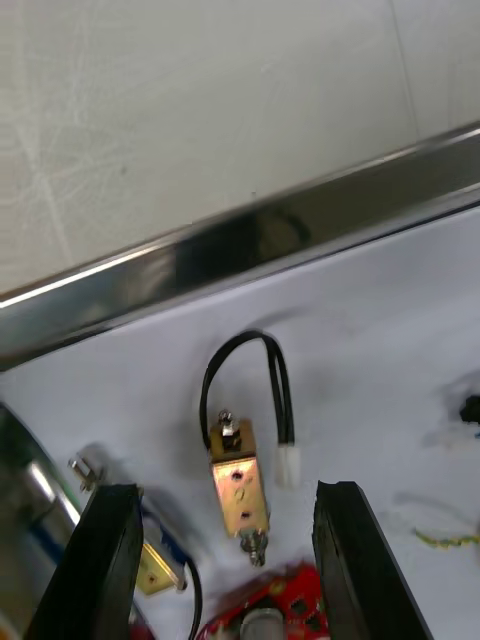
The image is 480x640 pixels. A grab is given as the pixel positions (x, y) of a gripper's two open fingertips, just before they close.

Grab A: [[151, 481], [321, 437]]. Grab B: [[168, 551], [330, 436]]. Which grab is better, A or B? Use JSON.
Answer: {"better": "A", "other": "blocked"}

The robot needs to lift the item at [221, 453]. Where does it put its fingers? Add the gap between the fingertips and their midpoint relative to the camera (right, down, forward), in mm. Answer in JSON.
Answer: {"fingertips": [[190, 509], [299, 488]], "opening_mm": 36, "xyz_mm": [5, 61, 127]}

